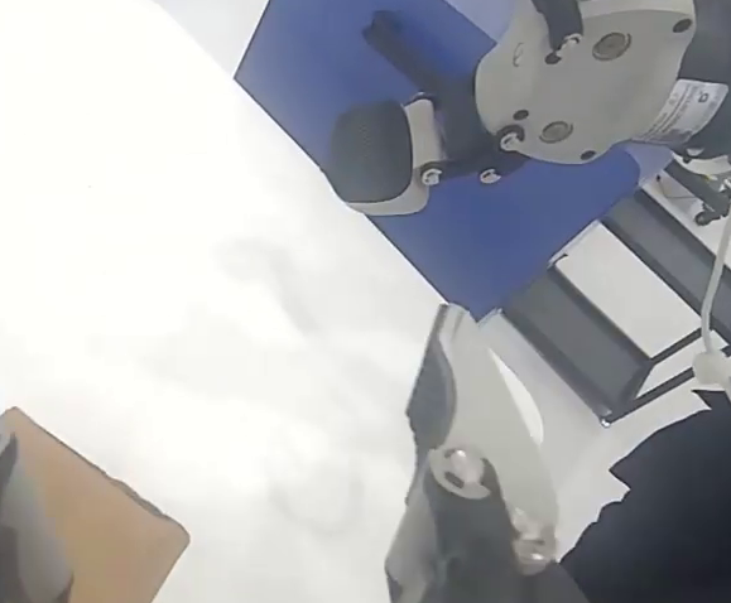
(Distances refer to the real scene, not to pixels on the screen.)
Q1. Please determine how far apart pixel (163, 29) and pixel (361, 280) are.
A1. ~33.5 centimetres

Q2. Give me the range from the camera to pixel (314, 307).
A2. Looks like 45.1 centimetres.

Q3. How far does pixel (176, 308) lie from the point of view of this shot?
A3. 37.6 centimetres from the camera.

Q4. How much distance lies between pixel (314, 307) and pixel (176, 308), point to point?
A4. 11.2 centimetres

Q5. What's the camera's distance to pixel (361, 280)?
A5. It's roughly 50.2 centimetres from the lens.

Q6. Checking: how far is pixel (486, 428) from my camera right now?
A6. Somewhere near 10.5 centimetres.

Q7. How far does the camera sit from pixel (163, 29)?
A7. It's about 58.4 centimetres away.

